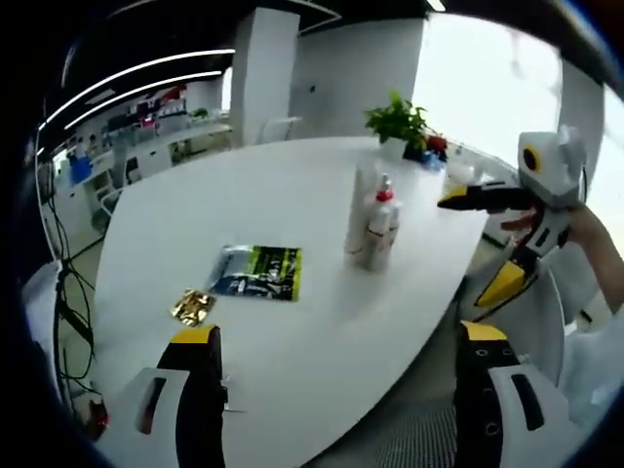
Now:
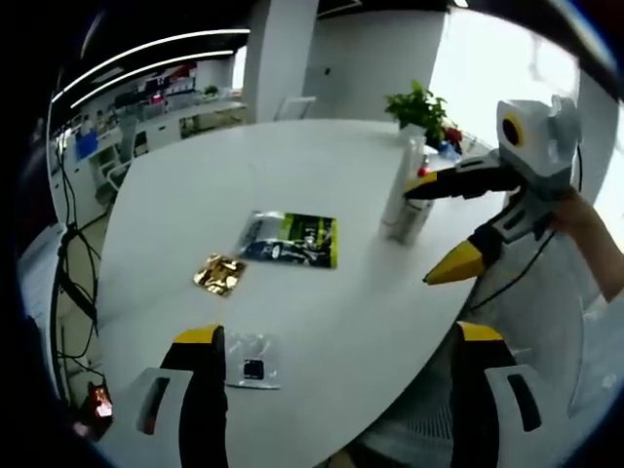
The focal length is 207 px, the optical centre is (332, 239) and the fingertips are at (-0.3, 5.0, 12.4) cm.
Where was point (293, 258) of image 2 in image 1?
[257, 292]
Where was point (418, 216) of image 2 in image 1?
[381, 243]
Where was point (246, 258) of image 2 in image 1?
[215, 293]
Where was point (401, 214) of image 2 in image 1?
[363, 242]
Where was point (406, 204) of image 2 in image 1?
[366, 231]
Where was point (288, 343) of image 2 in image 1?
[251, 373]
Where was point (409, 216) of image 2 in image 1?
[371, 243]
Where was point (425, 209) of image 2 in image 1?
[388, 234]
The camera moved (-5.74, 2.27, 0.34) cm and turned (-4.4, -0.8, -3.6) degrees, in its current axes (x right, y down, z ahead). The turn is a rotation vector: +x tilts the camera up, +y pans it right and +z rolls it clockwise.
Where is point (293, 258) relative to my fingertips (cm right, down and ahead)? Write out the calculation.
Match in image 1: (257, 292)
Lens distortion: too large to triangulate
Depth: about 30.0 cm
Right of the camera: about -5.7 cm
Down from the camera: about 2.9 cm
Offset = (right, down, depth) - fingertips = (-5.7, 2.9, 30.0) - (-0.3, 5.0, 12.4) = (-5.4, -2.1, 17.6) cm
Is that point where the fingertips would close? no
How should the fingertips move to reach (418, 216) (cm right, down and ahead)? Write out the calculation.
Match in image 1: (381, 243)
Lens distortion: too large to triangulate
Depth: about 31.4 cm
Right of the camera: about 14.0 cm
Down from the camera: about -3.6 cm
Offset = (right, down, depth) - fingertips = (14.0, -3.6, 31.4) - (-0.3, 5.0, 12.4) = (14.3, -8.6, 19.0) cm
Is that point where the fingertips would close? no
